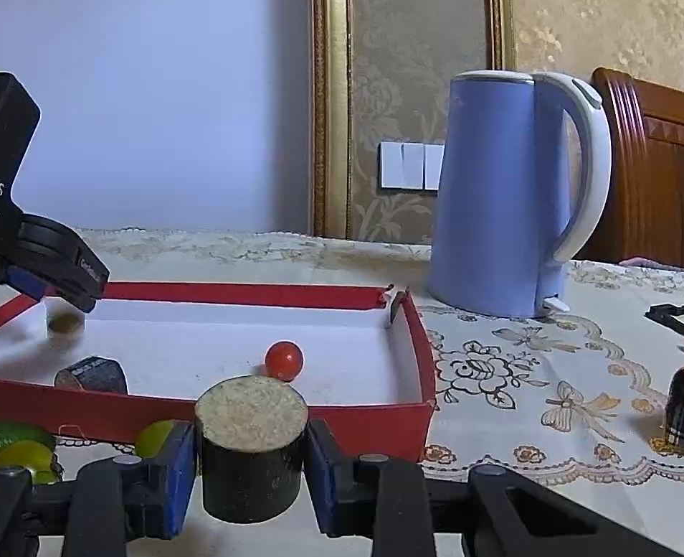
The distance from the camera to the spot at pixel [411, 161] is 105.1 centimetres.
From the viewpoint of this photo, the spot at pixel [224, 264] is 64.3 centimetres away.
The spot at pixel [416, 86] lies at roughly 102.1 centimetres from the camera.
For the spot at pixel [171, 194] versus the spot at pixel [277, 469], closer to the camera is the spot at pixel [277, 469].
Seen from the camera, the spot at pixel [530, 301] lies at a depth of 50.7 centimetres.
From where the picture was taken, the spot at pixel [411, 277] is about 62.9 centimetres away.
